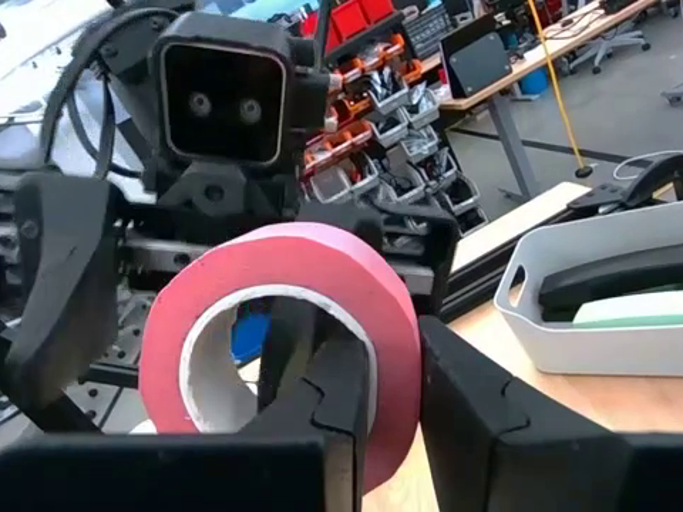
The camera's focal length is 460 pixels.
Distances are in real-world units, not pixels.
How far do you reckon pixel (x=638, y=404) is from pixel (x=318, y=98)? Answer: 0.346m
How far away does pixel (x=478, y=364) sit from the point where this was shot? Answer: 0.078m
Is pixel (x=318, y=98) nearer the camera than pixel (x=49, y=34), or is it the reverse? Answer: Pixel (x=318, y=98)
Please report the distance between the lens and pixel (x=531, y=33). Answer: 2.273m
